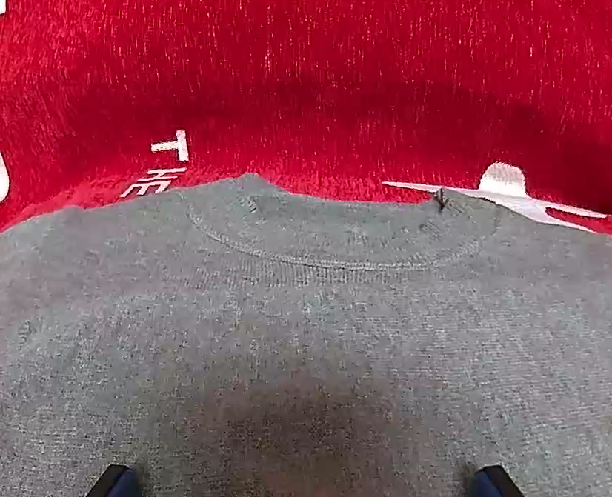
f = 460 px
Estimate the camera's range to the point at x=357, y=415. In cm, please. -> Roughly 13.2 cm.
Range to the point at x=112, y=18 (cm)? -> Roughly 28.7 cm.
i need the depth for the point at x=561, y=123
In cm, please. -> Roughly 26.8 cm.
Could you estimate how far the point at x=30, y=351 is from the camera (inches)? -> Roughly 6.0 in.
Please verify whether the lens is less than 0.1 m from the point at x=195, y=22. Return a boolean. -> False
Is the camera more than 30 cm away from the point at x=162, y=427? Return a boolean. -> False
